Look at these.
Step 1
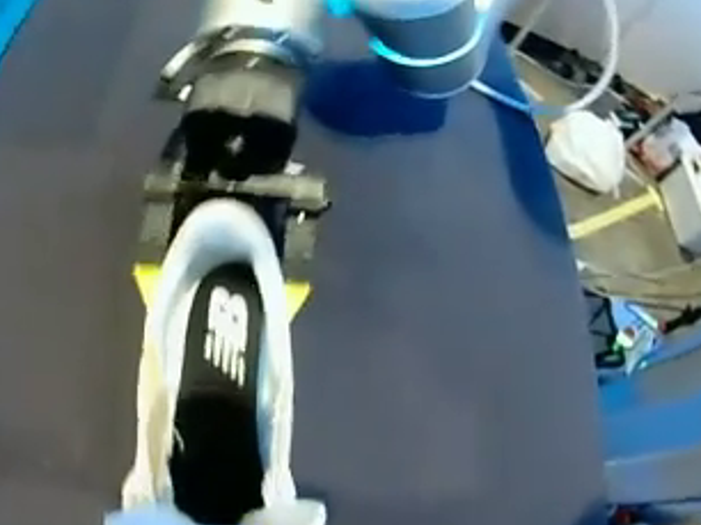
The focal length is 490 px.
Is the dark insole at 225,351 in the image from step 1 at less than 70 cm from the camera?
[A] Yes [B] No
A
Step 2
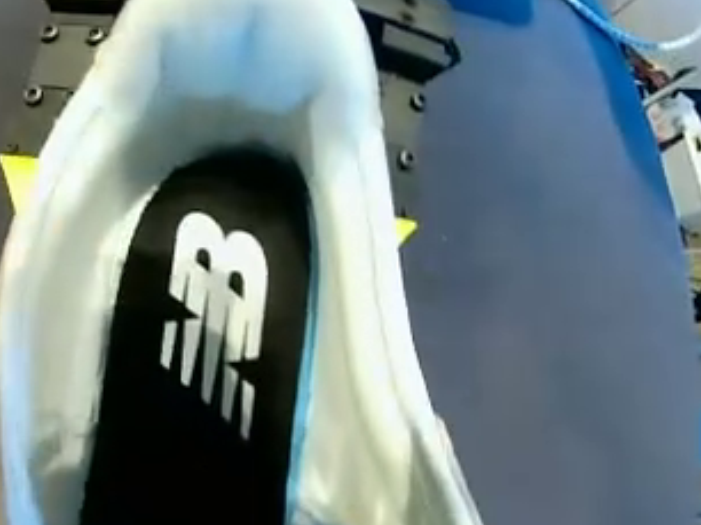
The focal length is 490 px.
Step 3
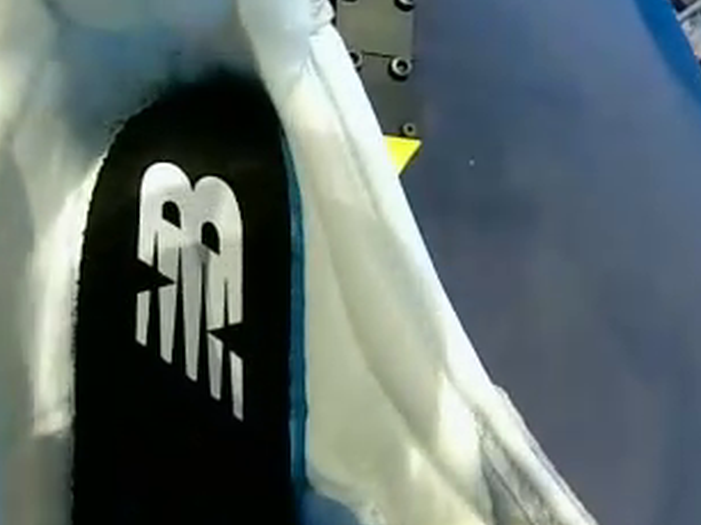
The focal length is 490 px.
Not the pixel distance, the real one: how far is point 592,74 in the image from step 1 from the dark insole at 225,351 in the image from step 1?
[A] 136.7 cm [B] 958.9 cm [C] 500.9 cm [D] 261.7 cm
D
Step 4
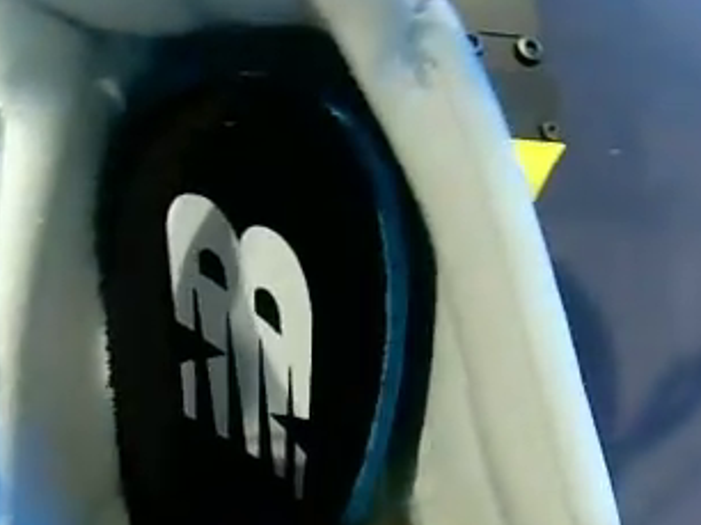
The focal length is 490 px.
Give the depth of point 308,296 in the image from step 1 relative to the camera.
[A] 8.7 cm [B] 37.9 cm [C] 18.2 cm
B
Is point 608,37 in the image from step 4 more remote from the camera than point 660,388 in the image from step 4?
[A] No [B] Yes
B
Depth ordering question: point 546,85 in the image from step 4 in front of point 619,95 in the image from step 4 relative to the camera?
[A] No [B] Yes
B
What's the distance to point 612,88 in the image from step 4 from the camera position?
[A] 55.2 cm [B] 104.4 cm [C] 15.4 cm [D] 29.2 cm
C
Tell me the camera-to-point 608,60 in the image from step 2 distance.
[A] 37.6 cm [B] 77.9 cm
A
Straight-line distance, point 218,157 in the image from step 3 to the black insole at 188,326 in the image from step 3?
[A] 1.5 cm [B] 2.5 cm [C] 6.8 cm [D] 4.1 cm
D
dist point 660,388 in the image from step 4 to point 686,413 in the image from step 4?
1.6 cm
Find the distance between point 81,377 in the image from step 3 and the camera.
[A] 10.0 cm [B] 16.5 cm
A
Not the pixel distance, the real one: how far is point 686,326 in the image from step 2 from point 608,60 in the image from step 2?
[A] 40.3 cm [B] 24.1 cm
B
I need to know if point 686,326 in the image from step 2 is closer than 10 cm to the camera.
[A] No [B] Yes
A
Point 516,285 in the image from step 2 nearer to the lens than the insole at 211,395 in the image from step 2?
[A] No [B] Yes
A
